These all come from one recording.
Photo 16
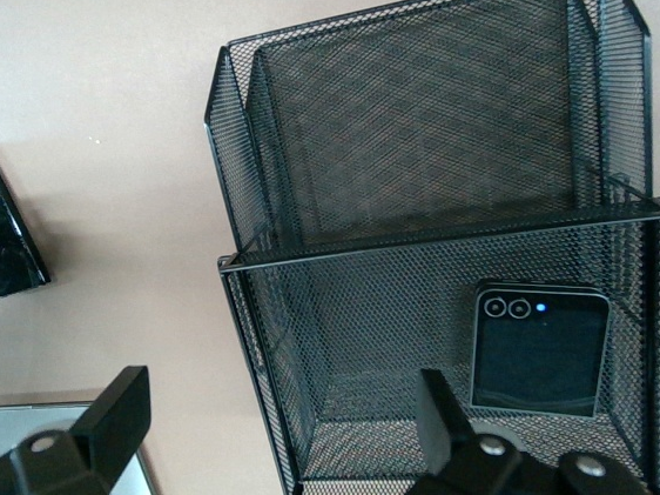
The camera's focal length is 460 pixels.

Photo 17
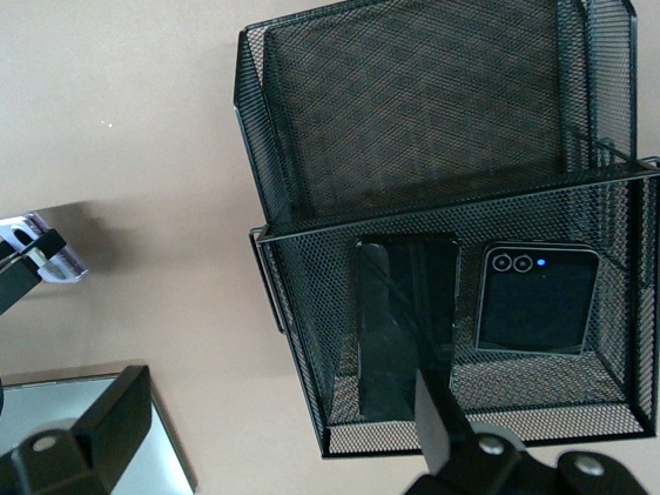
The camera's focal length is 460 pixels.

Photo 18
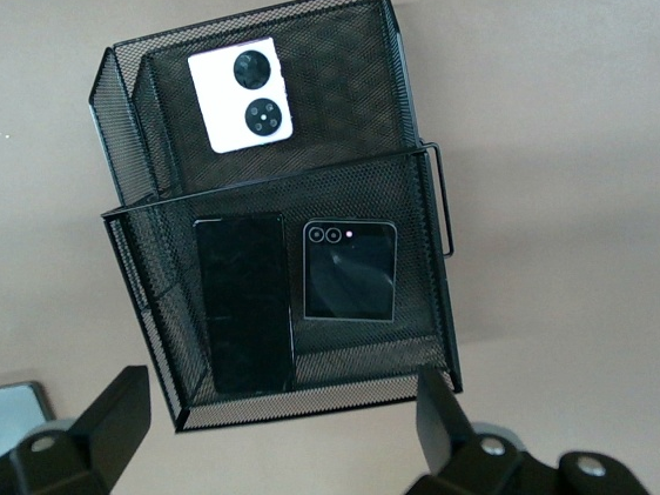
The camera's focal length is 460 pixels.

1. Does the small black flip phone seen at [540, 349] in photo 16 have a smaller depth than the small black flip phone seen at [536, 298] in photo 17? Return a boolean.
true
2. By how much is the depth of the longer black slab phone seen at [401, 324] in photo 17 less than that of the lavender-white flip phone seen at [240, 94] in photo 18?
121mm
